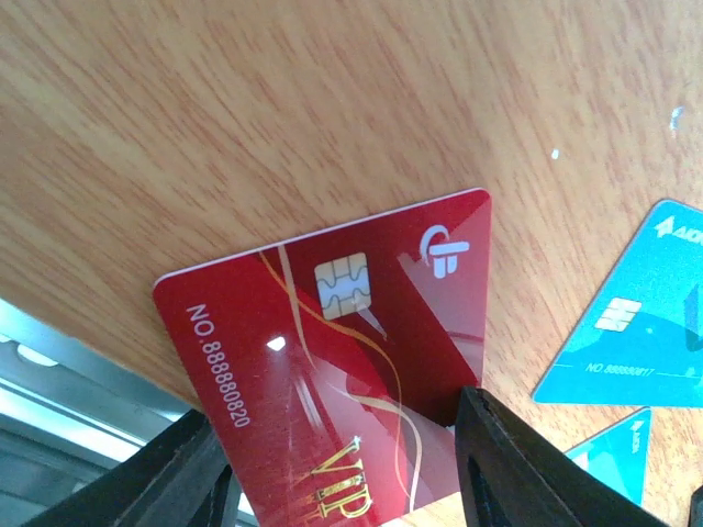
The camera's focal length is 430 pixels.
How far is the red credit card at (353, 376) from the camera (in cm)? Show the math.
True size ≈ 5.3 cm
Endpoints: (209, 417), (484, 340)
Size in pixels = √((484 - 209)² + (417 - 340)²) = 286 px
Distance = focal length · true size / size in pixels = 430 · 5.3 / 286 = 8.0 cm
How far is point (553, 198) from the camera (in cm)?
7.5
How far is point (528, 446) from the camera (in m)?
0.07
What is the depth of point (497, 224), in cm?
7.4
